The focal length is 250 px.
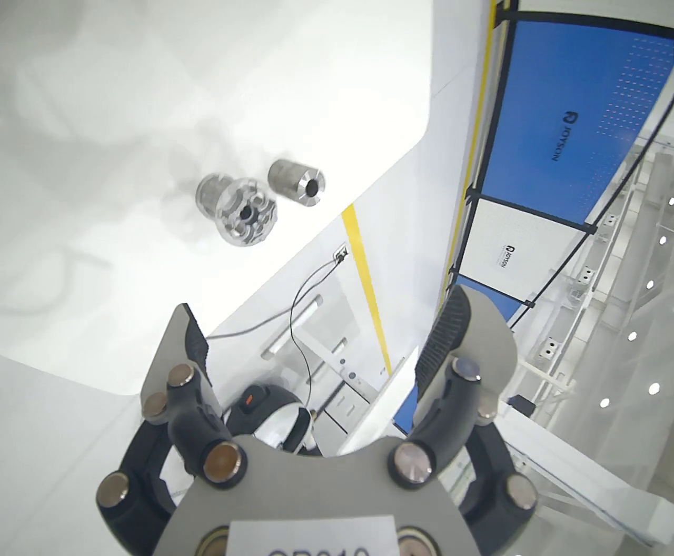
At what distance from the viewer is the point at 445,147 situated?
1.778 metres

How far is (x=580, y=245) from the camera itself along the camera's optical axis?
2.205 m

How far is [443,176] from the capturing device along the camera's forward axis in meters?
1.968

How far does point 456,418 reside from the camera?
0.065 m

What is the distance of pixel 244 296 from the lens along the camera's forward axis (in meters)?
0.316

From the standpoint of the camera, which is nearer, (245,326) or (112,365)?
(112,365)

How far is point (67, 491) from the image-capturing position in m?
0.876

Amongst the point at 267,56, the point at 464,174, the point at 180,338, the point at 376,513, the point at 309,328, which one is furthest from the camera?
the point at 464,174

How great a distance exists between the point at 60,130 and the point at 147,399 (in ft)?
0.615

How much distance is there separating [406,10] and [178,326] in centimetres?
41.9

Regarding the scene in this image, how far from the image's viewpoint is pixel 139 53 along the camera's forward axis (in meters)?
0.154

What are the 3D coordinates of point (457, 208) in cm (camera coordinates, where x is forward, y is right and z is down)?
(252.0, 127.7, -70.5)

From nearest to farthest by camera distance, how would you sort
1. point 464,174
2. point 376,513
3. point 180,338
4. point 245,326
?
point 376,513, point 180,338, point 245,326, point 464,174

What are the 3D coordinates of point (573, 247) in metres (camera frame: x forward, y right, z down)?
(2.275, 2.300, -0.305)

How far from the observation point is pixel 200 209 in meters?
0.231

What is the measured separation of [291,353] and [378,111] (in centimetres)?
143.9

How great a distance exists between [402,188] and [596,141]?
1464 mm

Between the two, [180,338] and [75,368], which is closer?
[180,338]

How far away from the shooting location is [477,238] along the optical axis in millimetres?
3022

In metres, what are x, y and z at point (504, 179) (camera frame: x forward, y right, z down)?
(2.310, 1.640, -0.940)

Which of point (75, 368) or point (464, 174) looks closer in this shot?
point (75, 368)

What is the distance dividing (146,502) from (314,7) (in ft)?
1.125

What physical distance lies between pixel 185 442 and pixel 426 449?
0.200 feet
